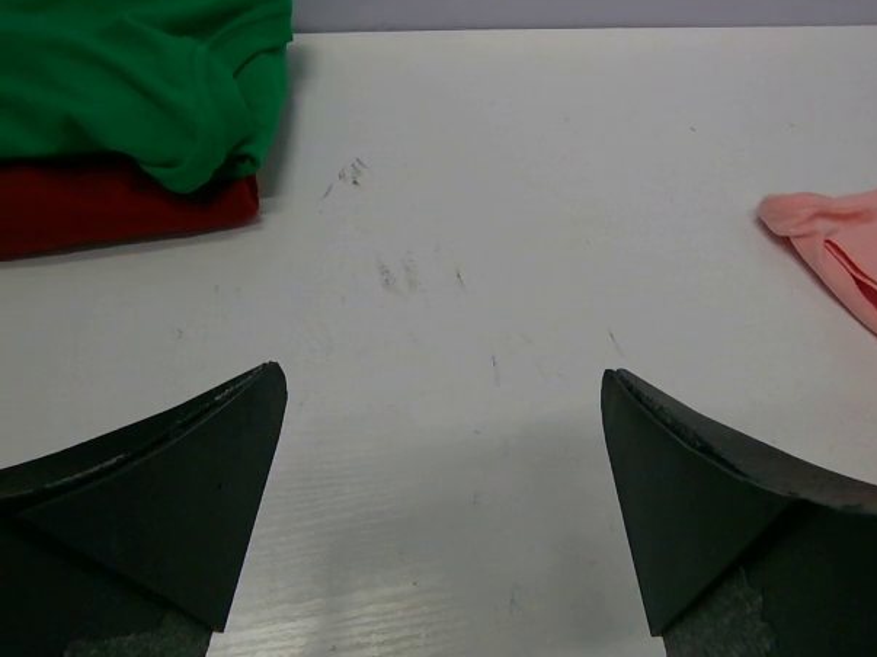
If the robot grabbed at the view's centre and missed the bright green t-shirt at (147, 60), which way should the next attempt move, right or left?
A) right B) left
B
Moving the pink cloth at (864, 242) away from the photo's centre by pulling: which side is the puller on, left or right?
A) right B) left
A
